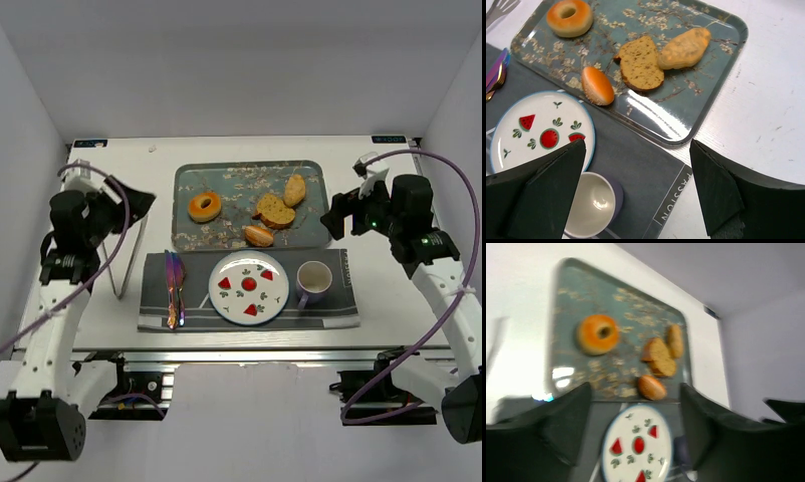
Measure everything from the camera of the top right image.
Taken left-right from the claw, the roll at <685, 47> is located 7.7 cm right.
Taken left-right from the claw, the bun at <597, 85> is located 8.1 cm left.
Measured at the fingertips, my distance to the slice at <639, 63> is 26.3 cm.
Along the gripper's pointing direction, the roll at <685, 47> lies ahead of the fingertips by 25.2 cm.
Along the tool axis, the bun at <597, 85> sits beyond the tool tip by 19.0 cm.
